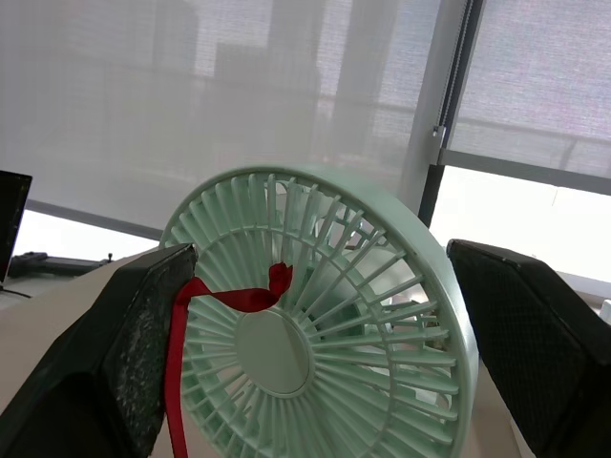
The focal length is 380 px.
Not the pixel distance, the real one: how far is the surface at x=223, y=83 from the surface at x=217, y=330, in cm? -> About 73.6 centimetres apart.
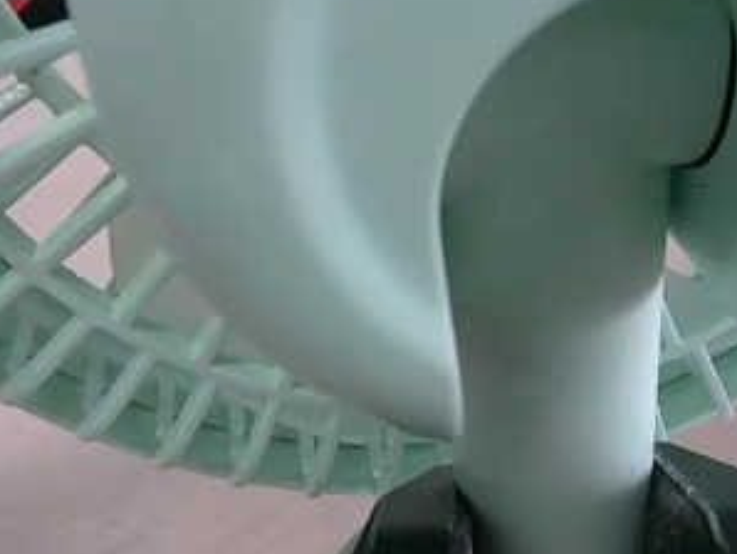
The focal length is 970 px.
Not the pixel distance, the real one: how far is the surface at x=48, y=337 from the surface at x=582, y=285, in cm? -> About 5.3 centimetres apart.
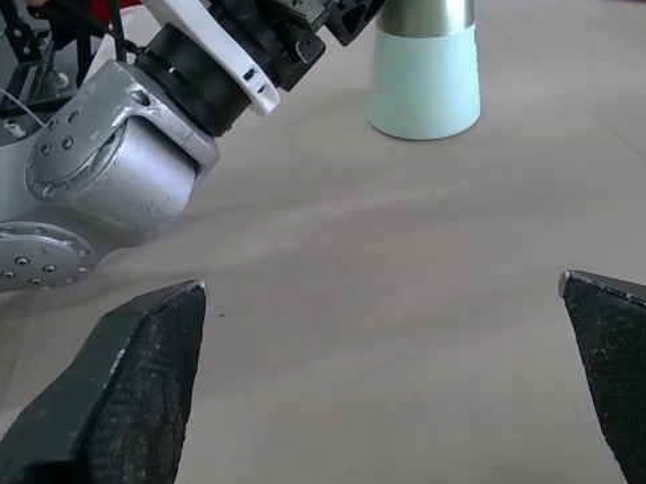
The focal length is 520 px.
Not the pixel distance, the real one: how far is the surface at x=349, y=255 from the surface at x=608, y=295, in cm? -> About 18.9 centimetres apart.
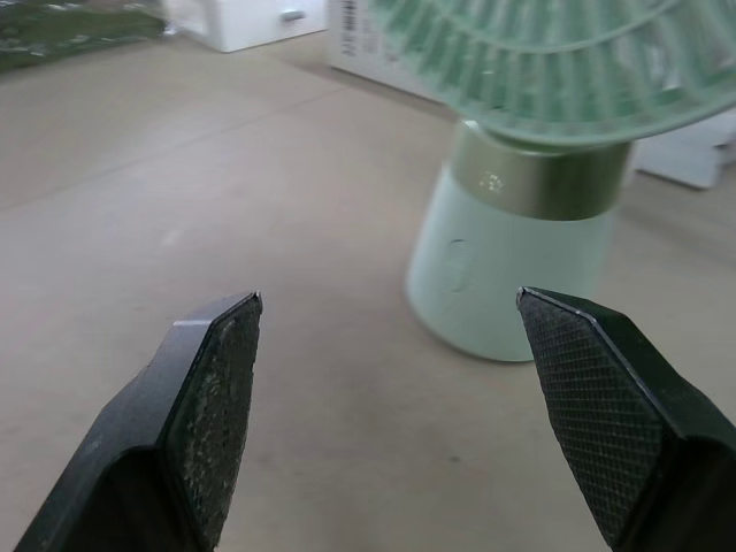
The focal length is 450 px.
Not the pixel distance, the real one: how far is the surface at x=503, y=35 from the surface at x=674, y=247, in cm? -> About 19.1 centimetres apart.
